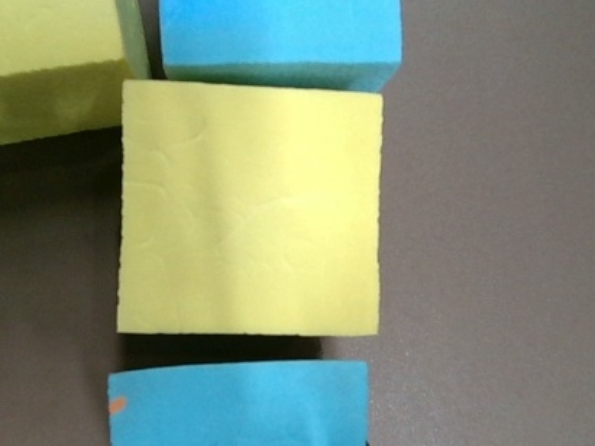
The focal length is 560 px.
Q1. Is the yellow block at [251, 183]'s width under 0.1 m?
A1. yes

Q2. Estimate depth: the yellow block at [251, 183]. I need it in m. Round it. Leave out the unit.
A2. 0.13

